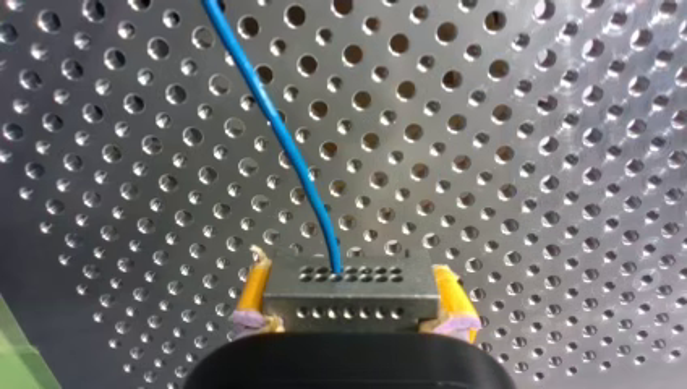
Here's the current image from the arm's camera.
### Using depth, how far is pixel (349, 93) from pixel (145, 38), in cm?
8.9 cm or so.

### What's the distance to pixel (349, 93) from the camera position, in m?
Maybe 0.217 m.

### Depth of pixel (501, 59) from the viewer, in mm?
Estimated at 211 mm.

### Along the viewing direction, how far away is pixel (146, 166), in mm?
It's roughly 234 mm from the lens.

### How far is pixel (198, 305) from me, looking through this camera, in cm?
27.3 cm from the camera.

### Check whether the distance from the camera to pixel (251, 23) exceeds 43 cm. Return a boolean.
False

